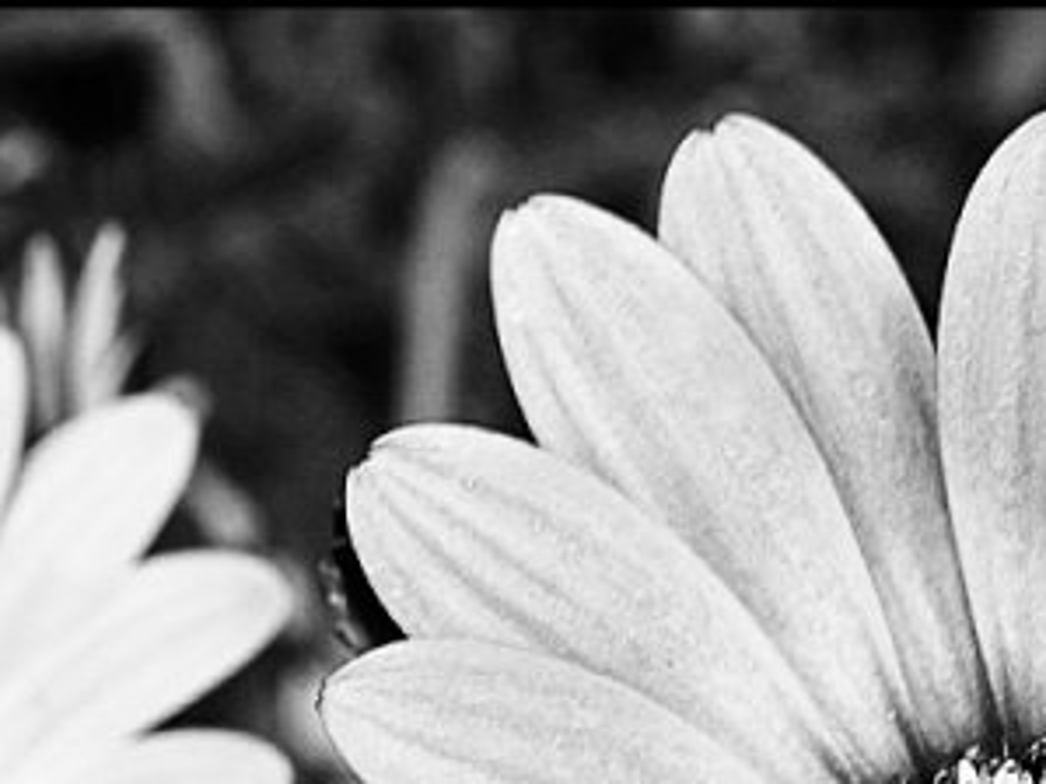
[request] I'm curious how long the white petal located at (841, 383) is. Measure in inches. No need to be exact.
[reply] 1 inch
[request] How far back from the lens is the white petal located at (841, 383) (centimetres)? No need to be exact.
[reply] 22 centimetres
